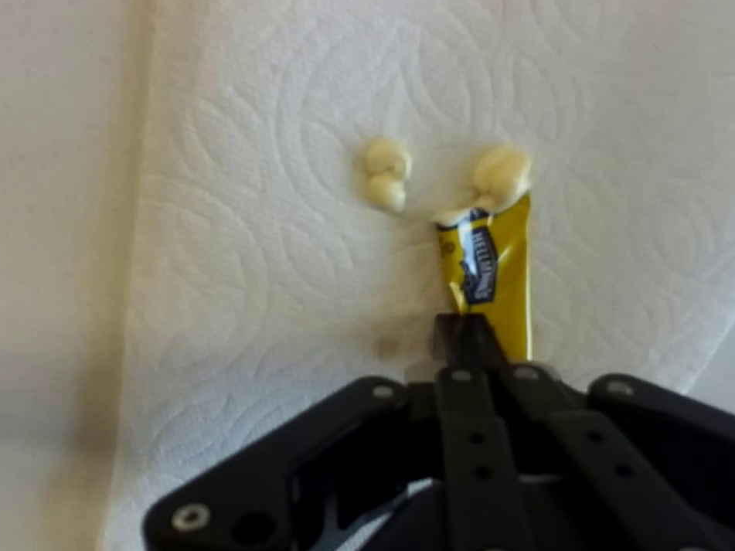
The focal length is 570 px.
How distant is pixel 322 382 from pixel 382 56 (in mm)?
94

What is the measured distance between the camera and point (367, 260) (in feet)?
0.51

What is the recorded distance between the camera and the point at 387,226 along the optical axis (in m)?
0.15

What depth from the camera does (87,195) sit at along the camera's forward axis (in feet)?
0.45

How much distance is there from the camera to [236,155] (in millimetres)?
134

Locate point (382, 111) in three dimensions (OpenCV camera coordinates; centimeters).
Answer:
(0.4, -3.9, 13.4)

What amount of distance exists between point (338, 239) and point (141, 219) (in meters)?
0.05

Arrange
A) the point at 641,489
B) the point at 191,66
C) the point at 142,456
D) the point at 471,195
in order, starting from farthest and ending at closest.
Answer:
1. the point at 142,456
2. the point at 471,195
3. the point at 191,66
4. the point at 641,489

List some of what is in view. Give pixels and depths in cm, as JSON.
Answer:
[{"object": "folded white paper towel", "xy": [265, 267], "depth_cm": 15.2}, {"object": "yellow sachet", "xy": [509, 267], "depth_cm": 15.5}, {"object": "smaller blob", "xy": [387, 173], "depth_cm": 13.8}]

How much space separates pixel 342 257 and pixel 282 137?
3.7cm

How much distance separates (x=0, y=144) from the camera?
13.0 cm

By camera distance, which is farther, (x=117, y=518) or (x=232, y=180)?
(x=117, y=518)

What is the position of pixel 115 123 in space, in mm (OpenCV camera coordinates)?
(-59, -36, 132)

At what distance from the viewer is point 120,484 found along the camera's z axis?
173mm

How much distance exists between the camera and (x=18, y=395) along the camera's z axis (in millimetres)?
155

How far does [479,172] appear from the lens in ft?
0.47

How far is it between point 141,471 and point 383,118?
5.01 inches

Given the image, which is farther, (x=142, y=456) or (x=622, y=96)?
(x=142, y=456)
